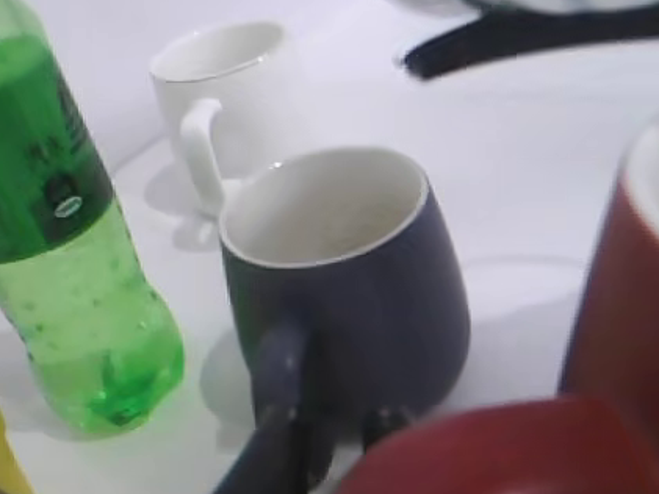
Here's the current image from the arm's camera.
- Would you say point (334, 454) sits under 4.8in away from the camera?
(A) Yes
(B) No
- (B)
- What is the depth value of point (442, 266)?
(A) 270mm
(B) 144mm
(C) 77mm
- (A)
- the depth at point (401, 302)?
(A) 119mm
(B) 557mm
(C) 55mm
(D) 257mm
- (D)
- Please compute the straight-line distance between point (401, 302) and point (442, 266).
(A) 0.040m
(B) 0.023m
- (B)
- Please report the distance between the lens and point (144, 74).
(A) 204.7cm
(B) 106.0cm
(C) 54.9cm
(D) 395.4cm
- (C)
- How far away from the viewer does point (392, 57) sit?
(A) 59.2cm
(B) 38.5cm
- (A)
